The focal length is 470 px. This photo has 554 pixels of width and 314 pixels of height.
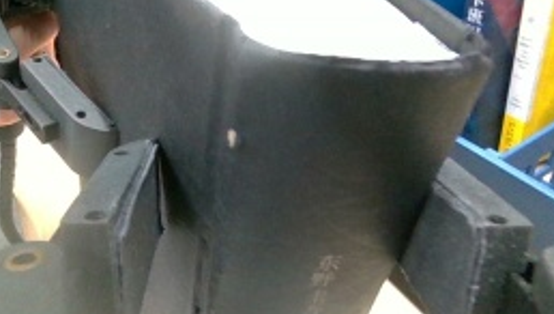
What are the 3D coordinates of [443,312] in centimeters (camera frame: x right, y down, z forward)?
(2.8, 2.6, 8.1)

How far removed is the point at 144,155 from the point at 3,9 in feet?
0.452

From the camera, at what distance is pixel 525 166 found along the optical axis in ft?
0.742

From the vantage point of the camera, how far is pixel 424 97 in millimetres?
65

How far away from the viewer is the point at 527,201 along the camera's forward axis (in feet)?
0.634

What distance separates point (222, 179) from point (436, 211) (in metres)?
0.037

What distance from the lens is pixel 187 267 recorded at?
0.091 m

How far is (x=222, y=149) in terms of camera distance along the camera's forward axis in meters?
0.071

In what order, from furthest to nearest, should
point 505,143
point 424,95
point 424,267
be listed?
point 505,143 > point 424,267 > point 424,95

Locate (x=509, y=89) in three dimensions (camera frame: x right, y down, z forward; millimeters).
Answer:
(138, -41, 291)

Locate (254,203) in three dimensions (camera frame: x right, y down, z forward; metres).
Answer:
(-0.004, 0.007, 0.072)

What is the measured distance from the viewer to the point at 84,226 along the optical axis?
64 mm

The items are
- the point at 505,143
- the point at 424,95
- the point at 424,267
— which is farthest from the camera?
the point at 505,143

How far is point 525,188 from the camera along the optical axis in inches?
7.54

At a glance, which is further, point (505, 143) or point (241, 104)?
point (505, 143)

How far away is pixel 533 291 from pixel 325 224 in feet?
0.099

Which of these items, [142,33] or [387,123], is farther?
[142,33]

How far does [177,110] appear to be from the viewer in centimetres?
8.1

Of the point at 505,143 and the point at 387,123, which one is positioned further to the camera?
the point at 505,143

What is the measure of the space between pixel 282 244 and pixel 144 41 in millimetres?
47

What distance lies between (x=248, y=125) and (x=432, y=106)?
0.084 feet

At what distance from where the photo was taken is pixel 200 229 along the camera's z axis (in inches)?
3.24
